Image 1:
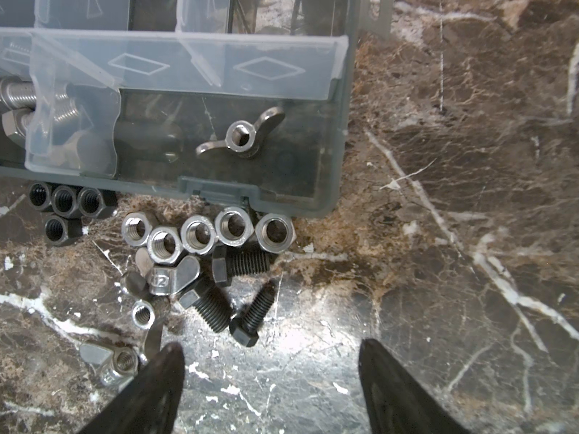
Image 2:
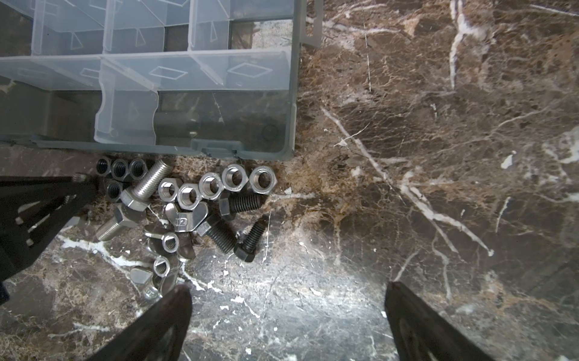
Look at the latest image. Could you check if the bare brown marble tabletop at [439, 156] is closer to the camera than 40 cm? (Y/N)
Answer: Y
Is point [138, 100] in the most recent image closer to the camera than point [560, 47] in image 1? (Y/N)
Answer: N
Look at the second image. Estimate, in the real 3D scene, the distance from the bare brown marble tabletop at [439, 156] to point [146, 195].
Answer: 26.5 cm
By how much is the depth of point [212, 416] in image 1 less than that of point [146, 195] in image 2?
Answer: 2.9 cm
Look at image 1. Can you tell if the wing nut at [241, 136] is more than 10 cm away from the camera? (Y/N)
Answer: Y
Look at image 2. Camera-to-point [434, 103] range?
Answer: 16.8 cm
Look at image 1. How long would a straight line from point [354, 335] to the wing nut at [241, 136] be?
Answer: 13.5 cm
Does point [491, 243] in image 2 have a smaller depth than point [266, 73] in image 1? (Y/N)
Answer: N
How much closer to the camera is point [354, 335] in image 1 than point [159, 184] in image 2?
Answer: 4.1 cm
